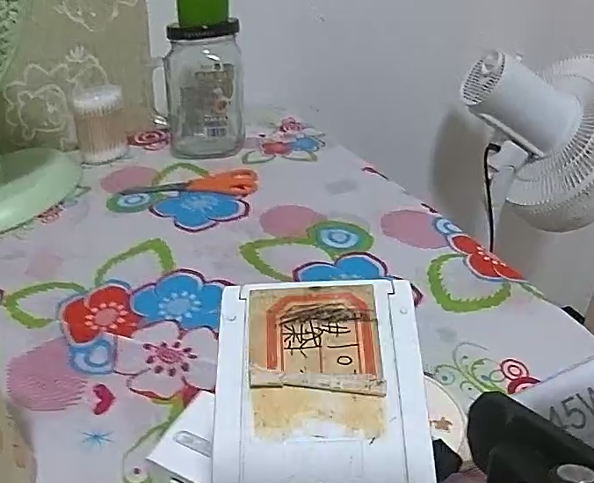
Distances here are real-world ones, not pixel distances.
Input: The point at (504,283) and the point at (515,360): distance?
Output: 8.2cm
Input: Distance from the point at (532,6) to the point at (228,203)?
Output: 68.9cm
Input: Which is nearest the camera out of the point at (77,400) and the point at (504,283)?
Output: the point at (77,400)
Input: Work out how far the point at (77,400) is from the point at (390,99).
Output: 66.1cm
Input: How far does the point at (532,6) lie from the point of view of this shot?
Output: 81.0cm
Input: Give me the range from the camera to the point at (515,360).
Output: 29.7cm
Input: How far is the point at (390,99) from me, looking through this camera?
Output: 79.8cm
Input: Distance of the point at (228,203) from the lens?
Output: 46.3cm
